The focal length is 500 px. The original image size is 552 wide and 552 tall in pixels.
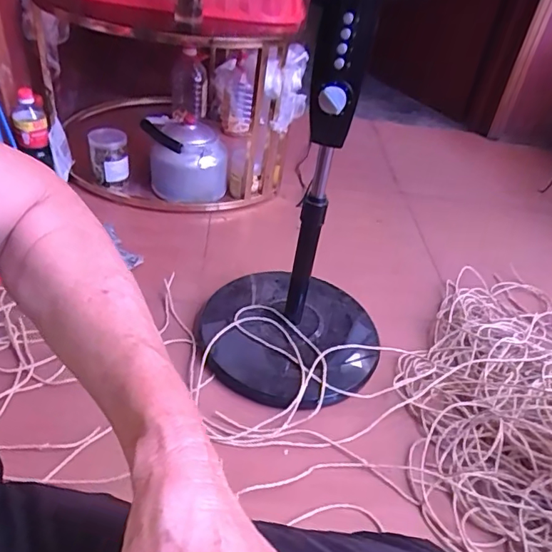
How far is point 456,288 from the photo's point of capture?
1.127 meters

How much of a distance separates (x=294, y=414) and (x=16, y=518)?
0.605m

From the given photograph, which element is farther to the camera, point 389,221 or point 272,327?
point 389,221

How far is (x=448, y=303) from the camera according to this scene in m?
1.140

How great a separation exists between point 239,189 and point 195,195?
11.9 cm

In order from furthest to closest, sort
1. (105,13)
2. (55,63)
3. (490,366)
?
(55,63) > (105,13) > (490,366)

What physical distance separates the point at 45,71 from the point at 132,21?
310mm

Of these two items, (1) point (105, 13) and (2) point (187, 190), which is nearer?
(1) point (105, 13)

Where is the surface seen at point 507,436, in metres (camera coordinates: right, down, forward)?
(0.376, 0.260, 0.812)

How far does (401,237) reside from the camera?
4.353 feet

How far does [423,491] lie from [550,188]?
1.135 m

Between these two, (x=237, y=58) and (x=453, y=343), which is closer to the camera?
(x=453, y=343)

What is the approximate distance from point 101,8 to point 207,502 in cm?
118.0

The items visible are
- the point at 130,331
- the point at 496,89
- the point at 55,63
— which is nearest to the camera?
the point at 130,331

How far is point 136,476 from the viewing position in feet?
0.734

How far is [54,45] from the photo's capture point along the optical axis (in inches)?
47.86

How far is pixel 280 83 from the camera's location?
1.119 metres

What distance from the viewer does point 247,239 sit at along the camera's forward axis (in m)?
1.283

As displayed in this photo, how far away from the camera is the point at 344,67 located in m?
0.638

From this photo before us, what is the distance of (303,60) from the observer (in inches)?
43.24

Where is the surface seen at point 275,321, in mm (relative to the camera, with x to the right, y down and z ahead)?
(-1, 88, 973)

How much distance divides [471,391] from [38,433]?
74.2 cm

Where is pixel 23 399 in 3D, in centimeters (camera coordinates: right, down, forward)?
(-42.4, 20.8, 84.1)
